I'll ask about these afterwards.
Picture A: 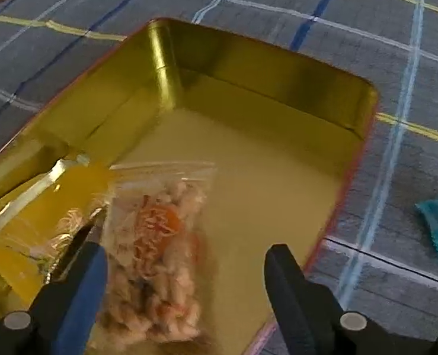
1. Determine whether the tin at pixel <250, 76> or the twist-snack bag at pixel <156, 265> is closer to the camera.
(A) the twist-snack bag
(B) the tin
(A)
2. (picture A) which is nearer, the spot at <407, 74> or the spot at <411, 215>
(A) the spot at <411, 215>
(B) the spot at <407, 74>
(A)
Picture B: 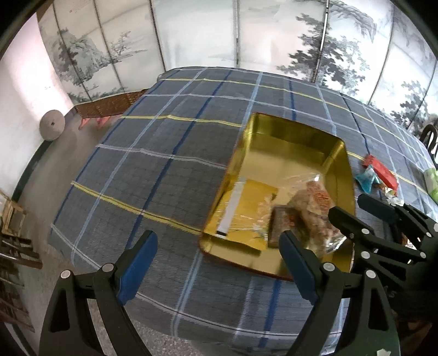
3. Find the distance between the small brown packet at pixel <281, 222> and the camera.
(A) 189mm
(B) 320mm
(A)
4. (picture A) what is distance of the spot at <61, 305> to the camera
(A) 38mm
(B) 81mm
(B)
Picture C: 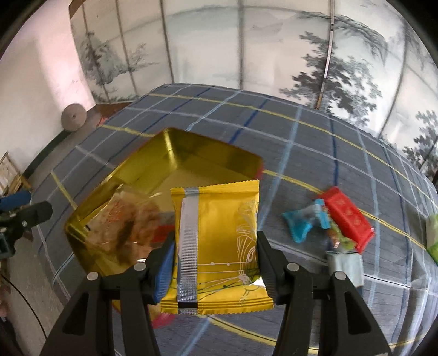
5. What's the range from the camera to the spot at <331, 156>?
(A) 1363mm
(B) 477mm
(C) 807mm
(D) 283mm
(D)
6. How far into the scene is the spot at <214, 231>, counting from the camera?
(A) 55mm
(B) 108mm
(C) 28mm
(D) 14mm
(B)
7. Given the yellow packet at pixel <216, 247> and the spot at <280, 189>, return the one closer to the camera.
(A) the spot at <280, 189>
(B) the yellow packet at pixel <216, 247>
(B)
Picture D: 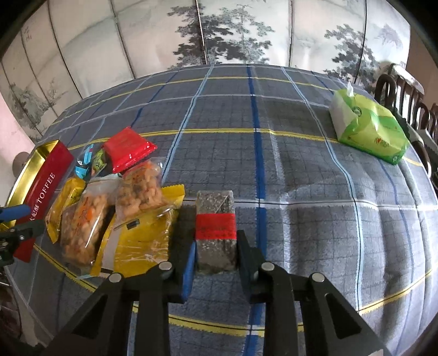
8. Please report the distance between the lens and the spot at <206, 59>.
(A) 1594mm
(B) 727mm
(B)
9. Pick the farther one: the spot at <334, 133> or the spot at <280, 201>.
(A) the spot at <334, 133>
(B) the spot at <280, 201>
(A)
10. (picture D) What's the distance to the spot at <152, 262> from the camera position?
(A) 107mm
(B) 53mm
(A)
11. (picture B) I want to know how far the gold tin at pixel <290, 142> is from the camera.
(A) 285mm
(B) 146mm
(A)
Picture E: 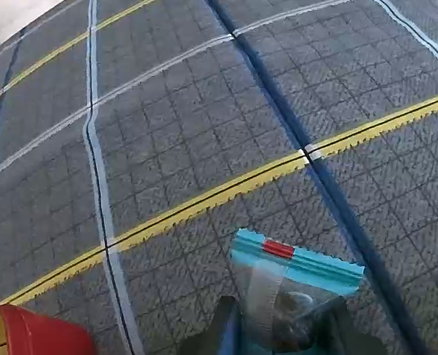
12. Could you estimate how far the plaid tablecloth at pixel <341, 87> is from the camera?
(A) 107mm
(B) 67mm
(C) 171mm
(C)
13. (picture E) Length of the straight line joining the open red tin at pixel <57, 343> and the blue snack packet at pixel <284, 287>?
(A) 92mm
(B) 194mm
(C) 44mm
(A)
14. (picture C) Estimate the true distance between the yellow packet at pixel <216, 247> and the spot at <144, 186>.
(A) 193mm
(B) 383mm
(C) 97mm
(A)
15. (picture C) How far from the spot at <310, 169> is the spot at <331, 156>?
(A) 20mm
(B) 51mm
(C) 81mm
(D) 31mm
(C)
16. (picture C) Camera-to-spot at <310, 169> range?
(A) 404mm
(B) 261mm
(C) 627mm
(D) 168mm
(B)
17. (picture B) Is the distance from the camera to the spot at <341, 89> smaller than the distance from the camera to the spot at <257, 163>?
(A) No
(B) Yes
(A)
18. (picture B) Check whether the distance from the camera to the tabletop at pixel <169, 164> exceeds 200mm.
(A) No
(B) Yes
(B)
